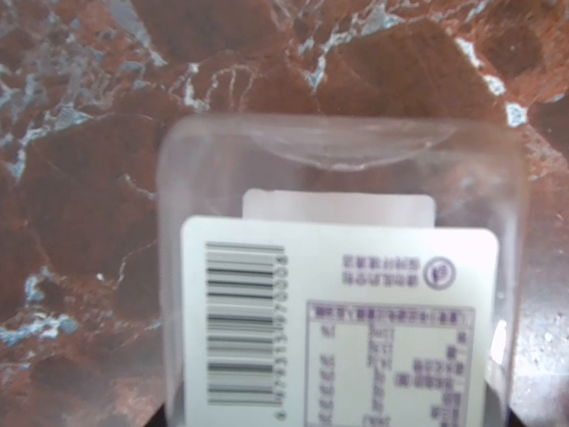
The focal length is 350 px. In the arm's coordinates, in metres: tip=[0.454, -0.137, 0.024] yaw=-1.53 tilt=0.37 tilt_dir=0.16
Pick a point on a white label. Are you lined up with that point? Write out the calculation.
White label: pixel (339, 319)
Going straight down, the gripper lands at: (331, 360)
Error right in the image ≈ 0.003 m
Error up in the image ≈ 0.033 m
Image right, in the arm's axes = (cos(yaw), sin(yaw)) = (cos(-1.53), sin(-1.53)) = (0.041, -0.999)
Image up, in the arm's axes = (-sin(yaw), cos(yaw)) = (0.999, 0.041)
Move = error right * image right + error up * image up = 0.003 * (0.041, -0.999) + 0.033 * (0.999, 0.041) = (0.033, -0.002) m
Target = tip + move = (0.454, -0.137) + (0.033, -0.002) = (0.487, -0.139) m
Length of the move = sqrt(0.033^2 + (-0.002)^2) = 0.033 m
Lined up (within 0.02 m)? 0.033 >= 0.02, so no
